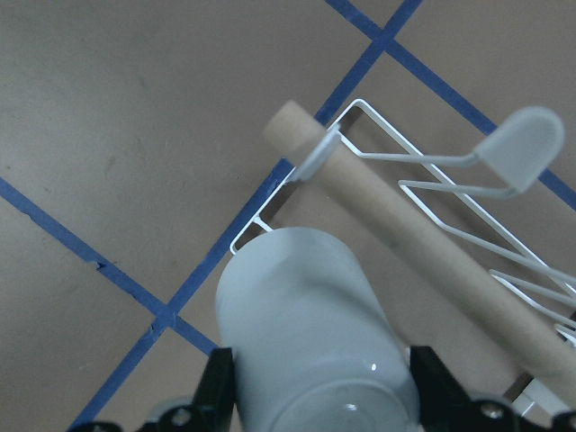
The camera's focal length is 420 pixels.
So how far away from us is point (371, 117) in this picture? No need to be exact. 0.28 m
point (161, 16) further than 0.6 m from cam No
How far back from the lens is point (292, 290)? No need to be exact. 0.16 m
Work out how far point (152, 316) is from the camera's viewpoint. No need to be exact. 0.29 m
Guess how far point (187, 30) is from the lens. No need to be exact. 0.28 m
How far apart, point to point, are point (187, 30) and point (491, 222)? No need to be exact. 0.24 m
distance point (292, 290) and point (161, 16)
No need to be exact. 0.22 m
